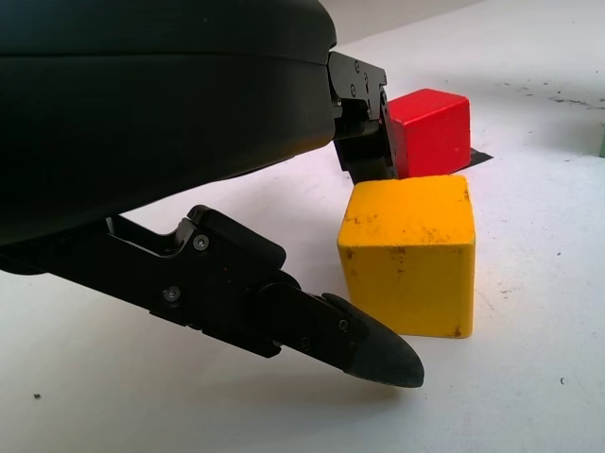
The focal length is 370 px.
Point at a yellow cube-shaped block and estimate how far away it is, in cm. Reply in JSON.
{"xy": [406, 238], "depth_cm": 12.4}
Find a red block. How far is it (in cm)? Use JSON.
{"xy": [431, 120], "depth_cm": 21.5}
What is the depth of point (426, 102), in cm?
22.7
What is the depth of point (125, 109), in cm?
5.1
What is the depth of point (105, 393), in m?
0.162
